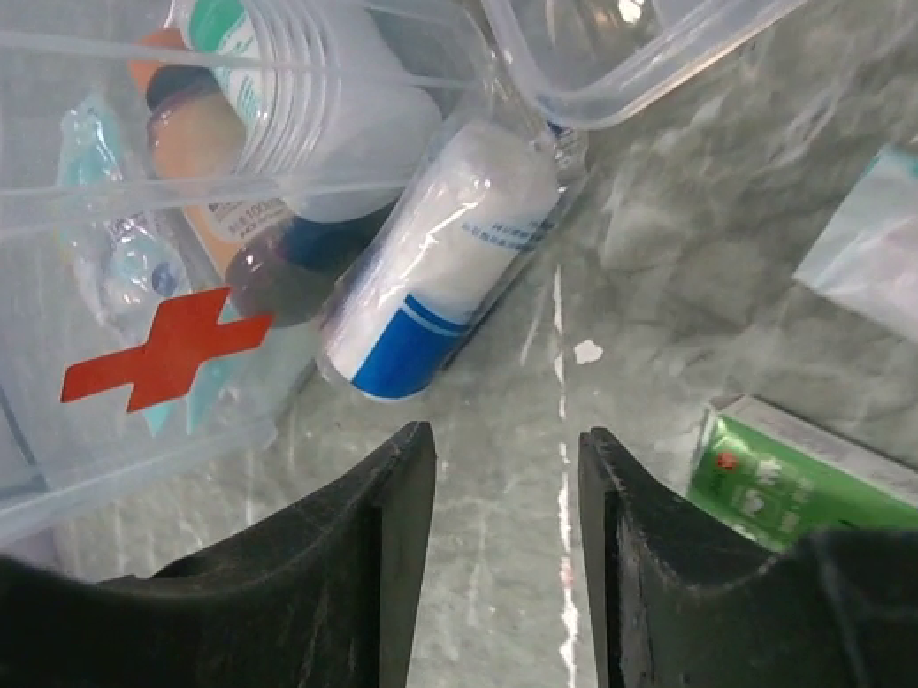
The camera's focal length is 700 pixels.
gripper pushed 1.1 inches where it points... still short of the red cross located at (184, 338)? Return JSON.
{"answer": true}

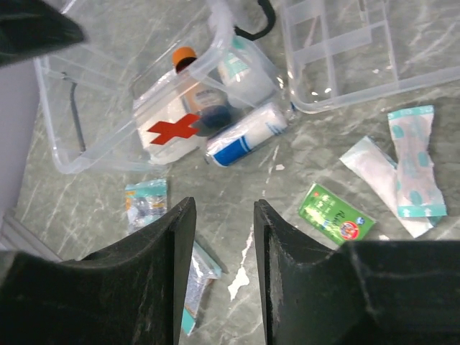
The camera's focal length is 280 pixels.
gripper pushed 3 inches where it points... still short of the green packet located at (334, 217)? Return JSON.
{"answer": false}

